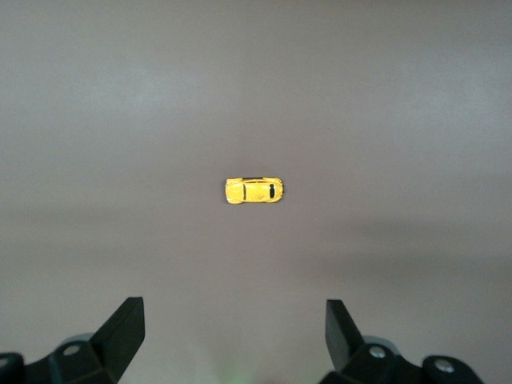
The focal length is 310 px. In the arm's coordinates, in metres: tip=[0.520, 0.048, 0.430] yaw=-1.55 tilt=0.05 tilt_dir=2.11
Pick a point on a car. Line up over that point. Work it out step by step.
Car: at (253, 190)
Where the gripper would land: (260, 194)
Error right in the image ≈ -0.013 m
Error up in the image ≈ 0.007 m
Image right, in the arm's axes = (cos(yaw), sin(yaw)) = (cos(-1.55), sin(-1.55)) = (0.021, -1.000)
Image up, in the arm's axes = (-sin(yaw), cos(yaw)) = (1.000, 0.021)
Move = error right * image right + error up * image up = -0.013 * (0.021, -1.000) + 0.007 * (1.000, 0.021) = (0.007, 0.013) m
New position = tip + move = (0.520, 0.048) + (0.007, 0.013) = (0.527, 0.061) m
Distance to move = sqrt(0.007^2 + 0.013^2) = 0.015 m
Lined up already (within 0.02 m)? 0.015 < 0.02, so yes
